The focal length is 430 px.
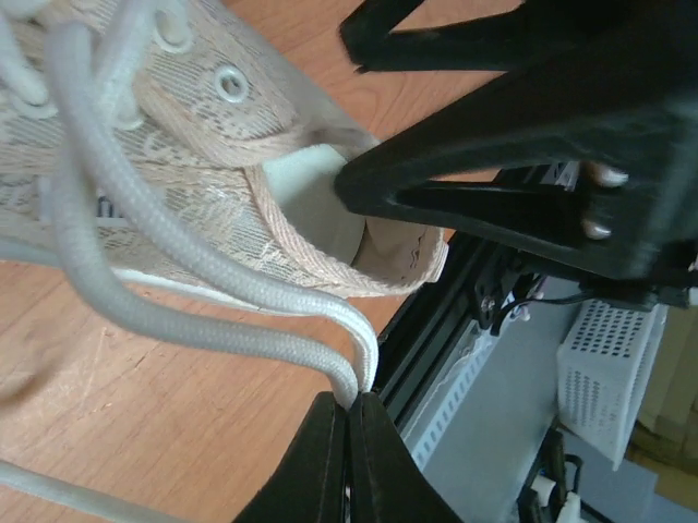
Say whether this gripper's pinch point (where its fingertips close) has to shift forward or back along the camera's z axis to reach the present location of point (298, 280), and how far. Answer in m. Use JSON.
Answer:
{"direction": "forward", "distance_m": 0.036}

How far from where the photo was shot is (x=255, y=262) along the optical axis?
0.121 m

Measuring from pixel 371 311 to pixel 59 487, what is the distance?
0.589 feet

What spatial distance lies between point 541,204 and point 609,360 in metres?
0.598

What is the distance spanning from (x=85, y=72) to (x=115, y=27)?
0.050 ft

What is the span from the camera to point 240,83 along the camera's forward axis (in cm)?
10.2

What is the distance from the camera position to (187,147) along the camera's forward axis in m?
0.099

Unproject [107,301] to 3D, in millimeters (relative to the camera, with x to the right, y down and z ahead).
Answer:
(-36, 6, 64)

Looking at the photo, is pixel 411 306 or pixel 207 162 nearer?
pixel 207 162

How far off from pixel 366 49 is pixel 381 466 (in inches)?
5.06

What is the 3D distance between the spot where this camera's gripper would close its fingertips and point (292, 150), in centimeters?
6.9

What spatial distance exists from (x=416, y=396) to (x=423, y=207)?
261 mm

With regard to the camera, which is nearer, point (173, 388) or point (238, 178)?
point (238, 178)

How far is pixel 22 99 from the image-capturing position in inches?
3.25

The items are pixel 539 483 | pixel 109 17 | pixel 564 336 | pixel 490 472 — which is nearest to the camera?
pixel 109 17

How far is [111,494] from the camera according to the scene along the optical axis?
0.556 feet

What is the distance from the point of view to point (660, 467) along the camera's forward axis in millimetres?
2758

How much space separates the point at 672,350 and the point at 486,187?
3.526 metres

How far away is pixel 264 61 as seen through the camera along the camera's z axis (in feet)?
0.354

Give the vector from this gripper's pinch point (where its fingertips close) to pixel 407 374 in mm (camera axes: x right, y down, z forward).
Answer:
(47, 51, 233)

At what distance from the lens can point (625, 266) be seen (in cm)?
10.8

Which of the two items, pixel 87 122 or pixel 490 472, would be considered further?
pixel 490 472

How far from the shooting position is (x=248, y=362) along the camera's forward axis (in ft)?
0.687

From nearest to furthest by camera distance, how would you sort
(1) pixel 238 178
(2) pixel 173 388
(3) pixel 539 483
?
(1) pixel 238 178
(2) pixel 173 388
(3) pixel 539 483

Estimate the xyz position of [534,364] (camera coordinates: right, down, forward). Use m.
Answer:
(0.259, 0.137, 0.578)

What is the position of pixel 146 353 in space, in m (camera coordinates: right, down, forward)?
(-0.079, 0.036, 0.169)

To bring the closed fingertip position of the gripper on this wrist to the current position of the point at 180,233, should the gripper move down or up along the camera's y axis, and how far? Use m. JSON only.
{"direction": "up", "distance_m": 0.039}
